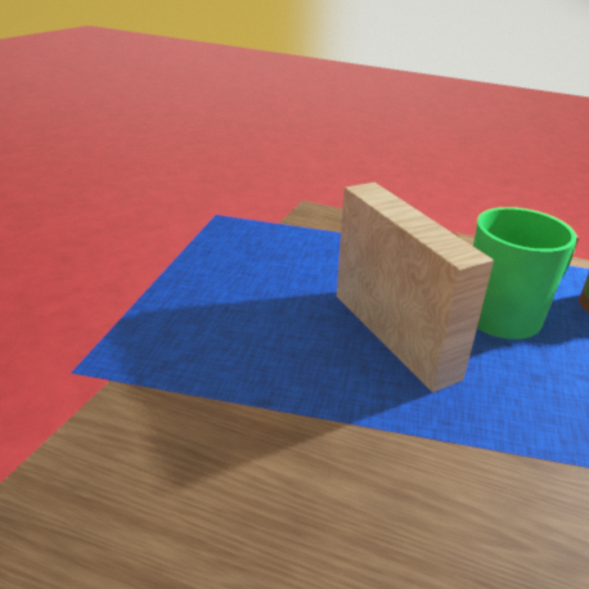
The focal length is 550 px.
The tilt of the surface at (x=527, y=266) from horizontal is 88 degrees.
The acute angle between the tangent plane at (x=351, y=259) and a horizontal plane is 90 degrees.
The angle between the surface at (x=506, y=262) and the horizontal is 88 degrees.
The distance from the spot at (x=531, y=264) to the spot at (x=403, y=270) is 13 centimetres.
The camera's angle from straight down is 57 degrees.
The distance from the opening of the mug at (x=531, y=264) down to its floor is 10 centimetres.
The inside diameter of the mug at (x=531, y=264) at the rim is 9 centimetres.
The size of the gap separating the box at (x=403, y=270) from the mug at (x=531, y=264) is 6 centimetres.
